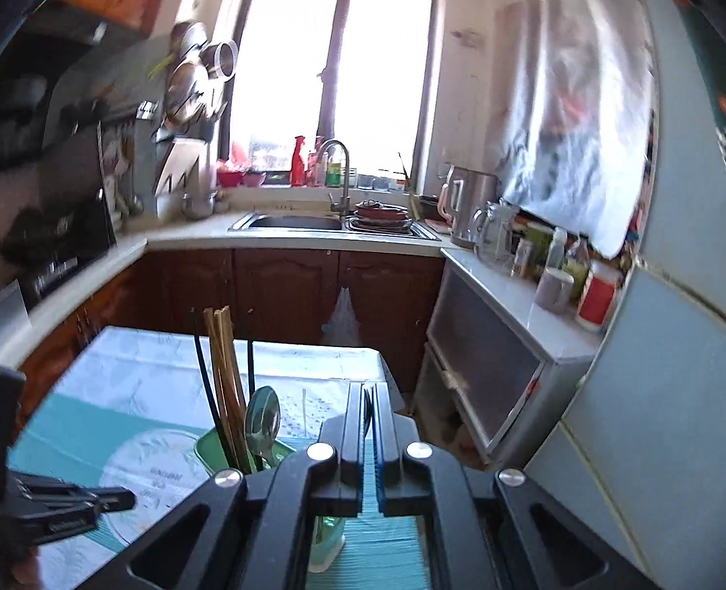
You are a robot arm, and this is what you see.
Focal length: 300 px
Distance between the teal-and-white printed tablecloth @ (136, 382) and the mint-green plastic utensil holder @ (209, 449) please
They're about 12.6 in apart.

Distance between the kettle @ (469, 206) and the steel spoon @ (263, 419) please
They're about 37.1 in apart.

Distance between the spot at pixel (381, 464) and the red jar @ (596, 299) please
They're about 25.3 in apart.

